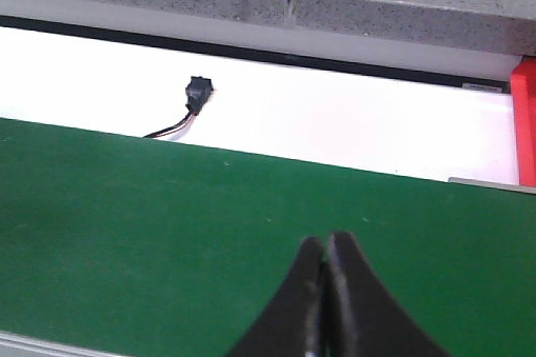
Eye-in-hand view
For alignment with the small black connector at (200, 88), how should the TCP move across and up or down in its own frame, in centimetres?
12 to the left, 6 down
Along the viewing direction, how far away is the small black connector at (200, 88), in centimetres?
50
